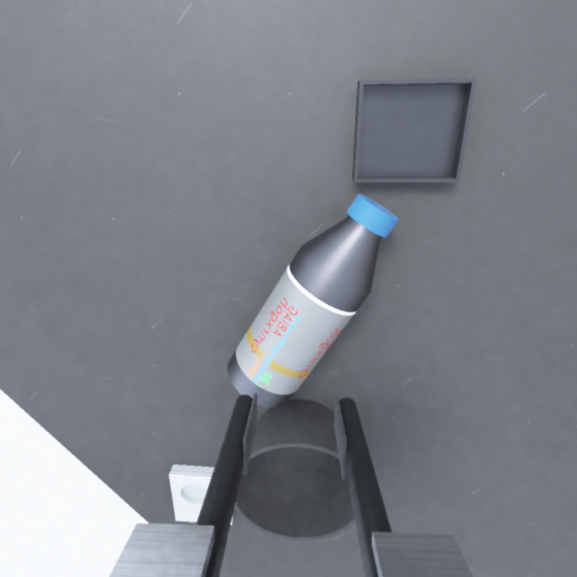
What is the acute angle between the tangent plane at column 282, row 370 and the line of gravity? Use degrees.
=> 84
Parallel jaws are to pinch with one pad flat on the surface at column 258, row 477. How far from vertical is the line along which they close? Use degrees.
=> 76
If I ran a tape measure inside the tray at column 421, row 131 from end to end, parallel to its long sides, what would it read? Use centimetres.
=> 6
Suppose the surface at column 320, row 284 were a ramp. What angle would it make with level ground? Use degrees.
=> 18
